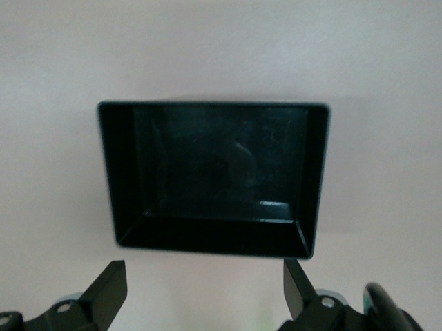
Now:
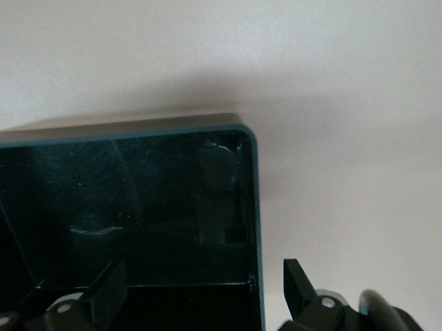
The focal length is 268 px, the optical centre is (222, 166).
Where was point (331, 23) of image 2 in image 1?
[371, 54]
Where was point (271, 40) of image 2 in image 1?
[334, 61]
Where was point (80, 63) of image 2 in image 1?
[214, 63]
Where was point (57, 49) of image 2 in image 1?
[202, 53]
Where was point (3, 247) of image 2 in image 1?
[135, 178]
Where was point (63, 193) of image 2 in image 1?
[181, 145]
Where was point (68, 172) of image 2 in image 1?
[188, 131]
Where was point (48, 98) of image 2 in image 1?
[188, 82]
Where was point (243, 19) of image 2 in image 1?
[319, 47]
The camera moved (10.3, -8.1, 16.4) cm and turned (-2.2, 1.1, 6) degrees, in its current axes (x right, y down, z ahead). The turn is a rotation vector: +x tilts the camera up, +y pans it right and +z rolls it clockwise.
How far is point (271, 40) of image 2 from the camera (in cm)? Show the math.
Same point in image 1: (334, 61)
Lens distortion: small
Corrected for the turn = (334, 61) rotated by (2.2, -1.1, -6) degrees = (318, 39)
Disparity in x = 318 − 271 = 47 px
Pixels from centre = 318 − 222 = 96 px
Depth = (focal length × move right − pixels from centre × move ahead) / disparity = (268 × 10.3 − 96 × 16.4) / 47 = (2760.4 − 1574.4) / 47 = 1186 / 47 = 25.2 cm
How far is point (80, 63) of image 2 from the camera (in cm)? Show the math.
Same point in image 1: (214, 63)
Lens distortion: small
Corrected for the turn = (214, 63) rotated by (2.2, -1.1, -6) degrees = (197, 53)
Disparity in x = 197 − 80 = 117 px
Pixels from centre = 197 − 222 = -25 px
Depth = (focal length × move right − pixels from centre × move ahead) / disparity = (268 × 10.3 − (-25) × 16.4) / 117 = (2760.4 − (-410)) / 117 = 3170.4 / 117 = 27.1 cm
